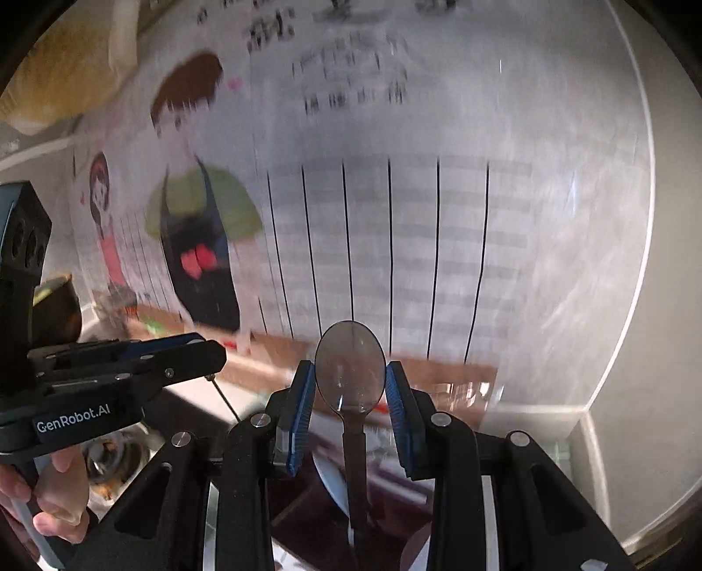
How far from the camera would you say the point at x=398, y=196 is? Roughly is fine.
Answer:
21cm
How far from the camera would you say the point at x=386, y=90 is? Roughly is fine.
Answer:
17cm
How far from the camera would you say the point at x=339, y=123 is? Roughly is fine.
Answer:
20cm
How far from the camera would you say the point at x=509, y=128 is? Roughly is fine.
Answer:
15cm
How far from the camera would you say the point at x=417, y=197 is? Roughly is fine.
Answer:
21cm
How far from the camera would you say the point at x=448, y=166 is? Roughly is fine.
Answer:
19cm
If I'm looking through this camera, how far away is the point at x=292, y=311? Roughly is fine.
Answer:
31cm
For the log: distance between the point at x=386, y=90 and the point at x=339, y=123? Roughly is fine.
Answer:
5cm
